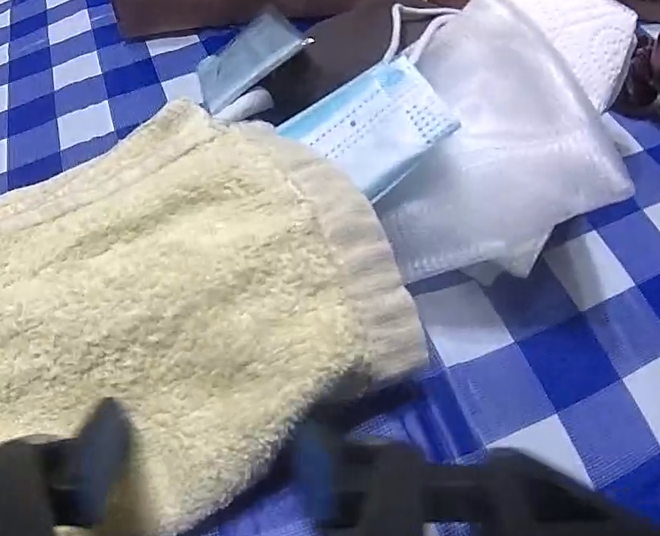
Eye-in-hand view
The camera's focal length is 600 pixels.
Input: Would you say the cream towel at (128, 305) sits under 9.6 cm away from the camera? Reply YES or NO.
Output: NO
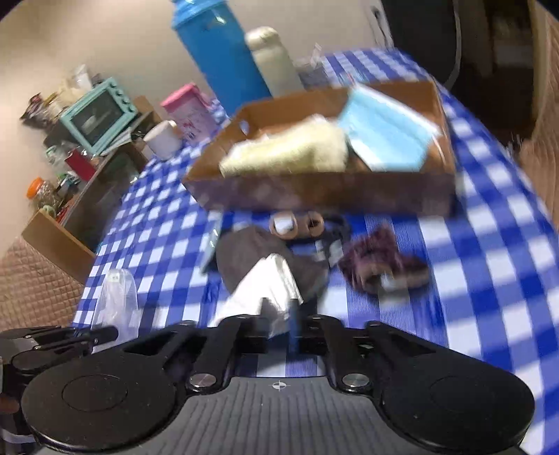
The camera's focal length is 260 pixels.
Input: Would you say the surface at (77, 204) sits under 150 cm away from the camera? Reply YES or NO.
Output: YES
